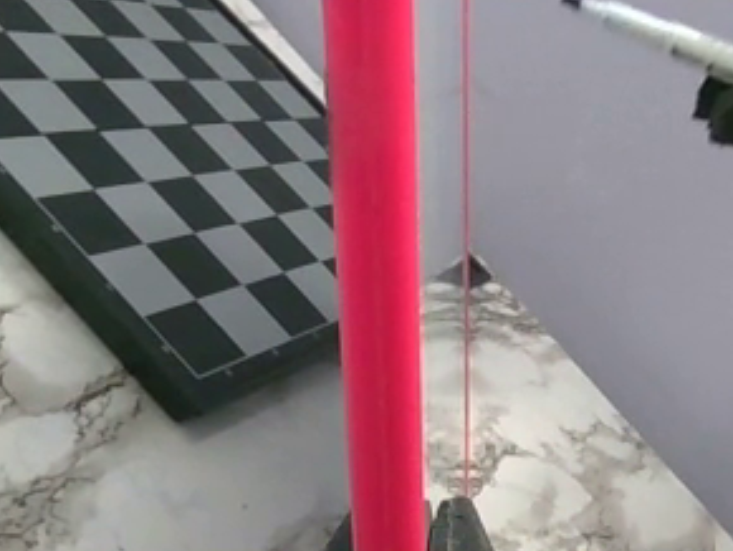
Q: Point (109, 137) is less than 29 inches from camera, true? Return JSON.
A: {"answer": true}
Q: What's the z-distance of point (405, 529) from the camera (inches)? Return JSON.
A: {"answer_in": 3.4}
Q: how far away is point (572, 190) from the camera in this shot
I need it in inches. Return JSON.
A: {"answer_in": 29.5}
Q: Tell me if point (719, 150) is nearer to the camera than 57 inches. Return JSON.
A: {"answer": true}
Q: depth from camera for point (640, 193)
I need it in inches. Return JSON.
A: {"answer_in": 28.4}
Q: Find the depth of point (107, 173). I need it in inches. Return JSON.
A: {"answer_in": 19.1}
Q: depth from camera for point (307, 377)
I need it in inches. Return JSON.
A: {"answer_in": 19.6}
